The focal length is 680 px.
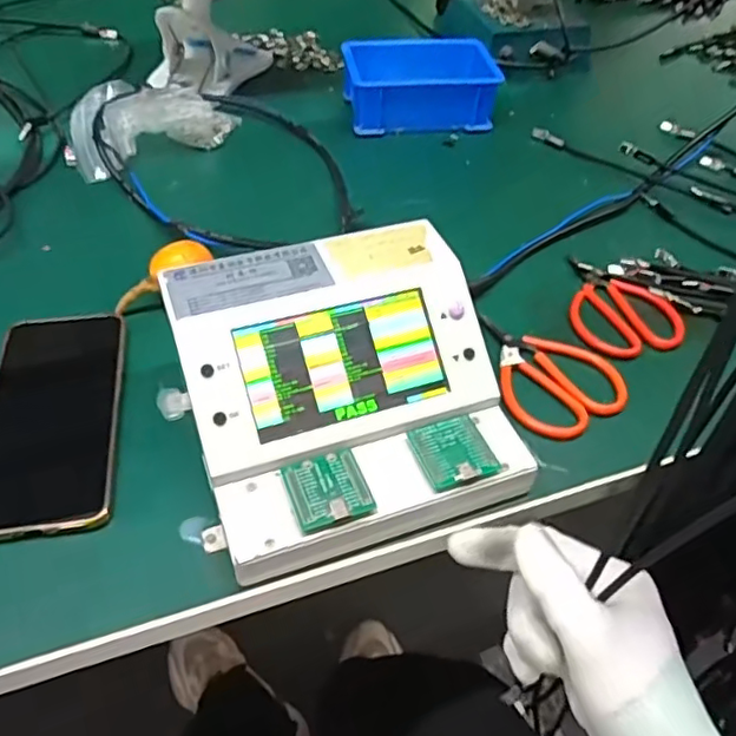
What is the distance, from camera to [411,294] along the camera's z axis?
388mm

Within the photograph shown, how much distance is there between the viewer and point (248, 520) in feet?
1.116

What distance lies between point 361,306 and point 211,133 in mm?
328

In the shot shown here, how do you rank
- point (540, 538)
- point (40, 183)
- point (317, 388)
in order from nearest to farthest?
point (540, 538) < point (317, 388) < point (40, 183)

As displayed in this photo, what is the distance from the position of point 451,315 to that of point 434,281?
2.2 cm

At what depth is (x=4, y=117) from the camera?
0.632 metres

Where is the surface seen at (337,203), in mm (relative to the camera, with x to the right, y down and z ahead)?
(-25, -139, 570)

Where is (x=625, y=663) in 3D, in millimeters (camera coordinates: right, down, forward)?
(114, 131, 299)

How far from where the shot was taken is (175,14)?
0.644 meters

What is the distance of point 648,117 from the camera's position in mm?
708

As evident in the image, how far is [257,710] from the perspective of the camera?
0.845 m

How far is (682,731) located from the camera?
0.294m

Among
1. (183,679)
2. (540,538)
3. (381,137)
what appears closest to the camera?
(540,538)

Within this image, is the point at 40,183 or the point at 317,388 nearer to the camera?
the point at 317,388

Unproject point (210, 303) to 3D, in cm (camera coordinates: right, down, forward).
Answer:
(-8.5, -3.5, 36.3)

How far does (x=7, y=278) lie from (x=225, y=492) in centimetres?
26.7

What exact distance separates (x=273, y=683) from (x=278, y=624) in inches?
3.22

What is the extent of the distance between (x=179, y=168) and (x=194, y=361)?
0.318 meters

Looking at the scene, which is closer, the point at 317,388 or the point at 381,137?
the point at 317,388

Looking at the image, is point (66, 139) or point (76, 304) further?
point (66, 139)

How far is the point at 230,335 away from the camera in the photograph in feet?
1.177

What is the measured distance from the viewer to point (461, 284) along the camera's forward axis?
0.394 meters

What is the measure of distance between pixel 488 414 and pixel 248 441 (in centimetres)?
13.8
